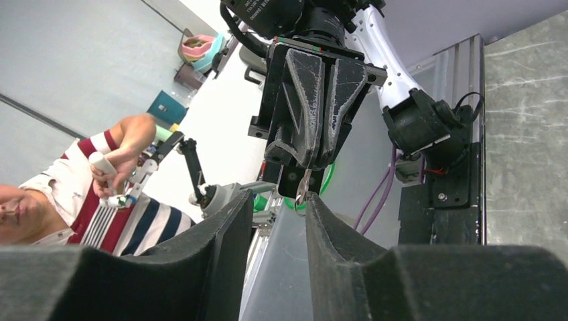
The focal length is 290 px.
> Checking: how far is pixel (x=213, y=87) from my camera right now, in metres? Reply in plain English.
Approximately 2.54 m.
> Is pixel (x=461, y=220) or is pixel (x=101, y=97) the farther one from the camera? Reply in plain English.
That would be pixel (x=101, y=97).
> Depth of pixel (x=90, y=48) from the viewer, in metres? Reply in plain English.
About 2.53 m.
